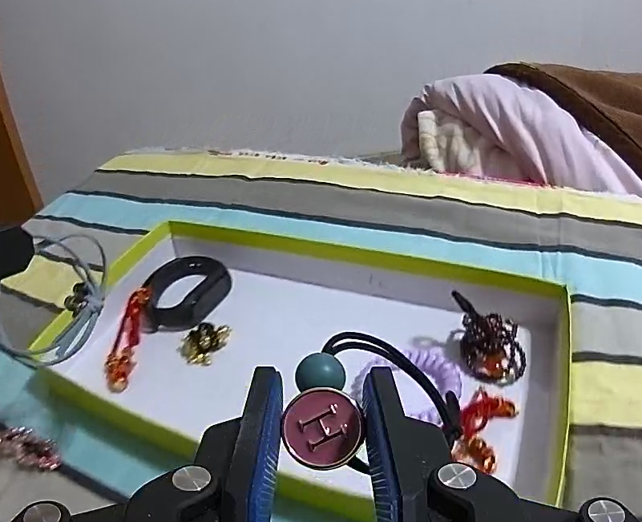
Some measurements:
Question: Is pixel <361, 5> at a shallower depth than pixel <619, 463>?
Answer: nope

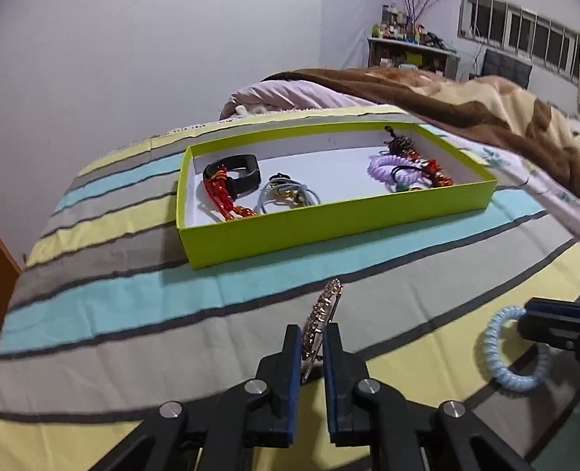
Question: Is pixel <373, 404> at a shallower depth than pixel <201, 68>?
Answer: yep

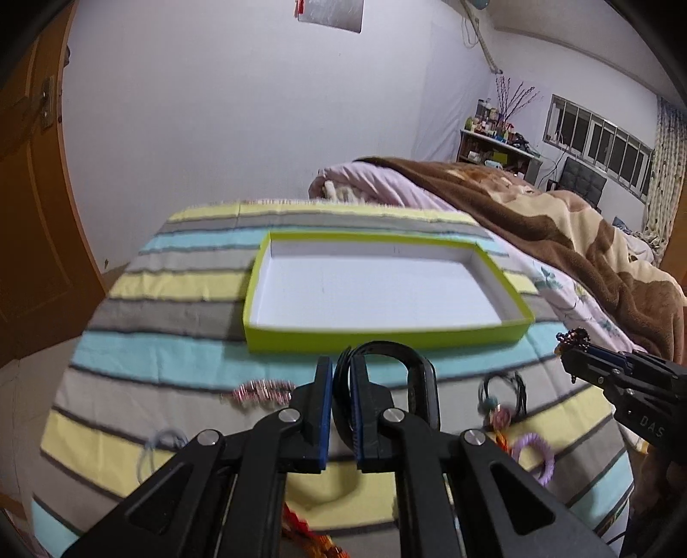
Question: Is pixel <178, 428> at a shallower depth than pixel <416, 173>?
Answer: yep

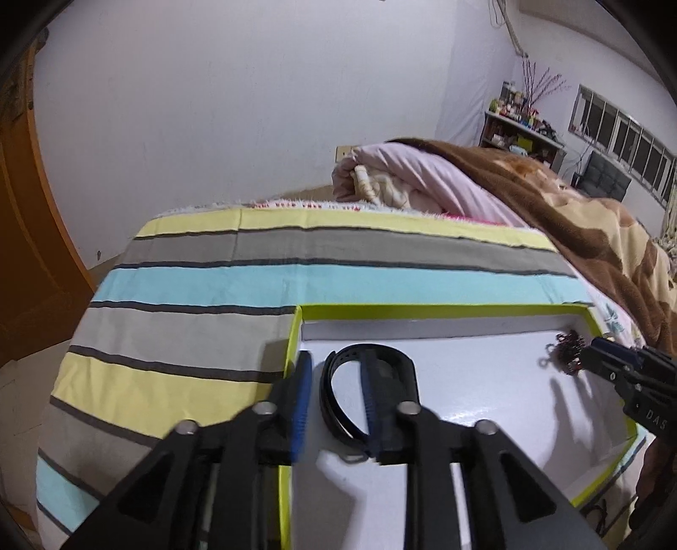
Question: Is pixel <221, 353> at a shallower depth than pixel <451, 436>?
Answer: nope

